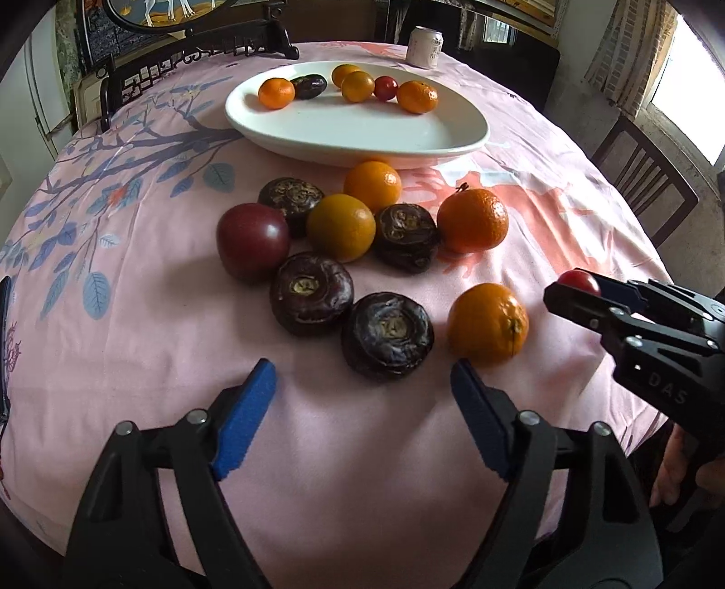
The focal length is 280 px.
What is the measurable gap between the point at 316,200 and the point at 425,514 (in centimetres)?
17.1

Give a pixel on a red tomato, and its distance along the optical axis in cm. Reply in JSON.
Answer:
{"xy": [580, 280], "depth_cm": 12.5}

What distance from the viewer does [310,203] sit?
0.149 meters

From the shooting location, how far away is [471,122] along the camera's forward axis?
0.762 ft

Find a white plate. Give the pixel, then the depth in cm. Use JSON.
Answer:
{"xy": [363, 132], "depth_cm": 22.3}

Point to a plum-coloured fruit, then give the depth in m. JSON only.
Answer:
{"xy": [253, 241], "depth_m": 0.120}

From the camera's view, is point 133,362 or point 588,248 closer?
point 133,362

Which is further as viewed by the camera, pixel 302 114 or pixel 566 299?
pixel 302 114

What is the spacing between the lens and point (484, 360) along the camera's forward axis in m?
0.116

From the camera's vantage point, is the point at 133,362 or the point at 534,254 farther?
the point at 534,254

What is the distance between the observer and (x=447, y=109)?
0.856ft

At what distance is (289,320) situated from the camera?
0.118 metres

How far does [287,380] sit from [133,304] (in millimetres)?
107

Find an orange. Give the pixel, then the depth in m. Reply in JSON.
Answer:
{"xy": [488, 323], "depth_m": 0.110}

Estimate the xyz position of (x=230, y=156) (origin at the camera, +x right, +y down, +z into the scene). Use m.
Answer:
(-0.112, -0.111, 0.198)

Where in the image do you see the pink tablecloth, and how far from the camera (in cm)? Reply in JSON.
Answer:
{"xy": [136, 326], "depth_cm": 11.8}

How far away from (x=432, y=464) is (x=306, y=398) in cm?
6.4

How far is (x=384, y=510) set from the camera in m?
0.090

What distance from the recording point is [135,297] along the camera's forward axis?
0.127 m

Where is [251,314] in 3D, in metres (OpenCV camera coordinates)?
(-0.056, 0.014, 0.133)

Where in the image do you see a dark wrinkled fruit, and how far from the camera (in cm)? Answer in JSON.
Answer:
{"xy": [388, 335], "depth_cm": 11.5}

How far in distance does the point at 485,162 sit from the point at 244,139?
0.753 ft

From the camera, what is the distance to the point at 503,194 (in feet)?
0.689
